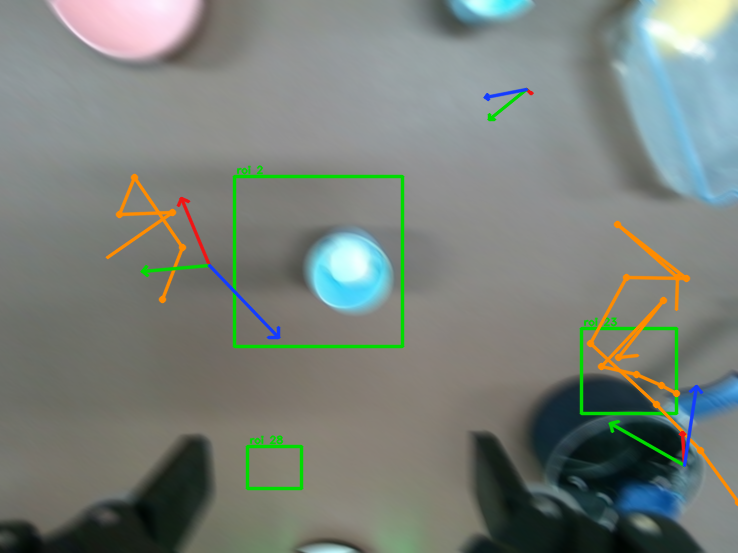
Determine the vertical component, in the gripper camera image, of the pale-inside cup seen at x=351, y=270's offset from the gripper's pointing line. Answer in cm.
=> 3.0 up
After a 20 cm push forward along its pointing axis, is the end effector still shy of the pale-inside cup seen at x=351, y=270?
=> yes
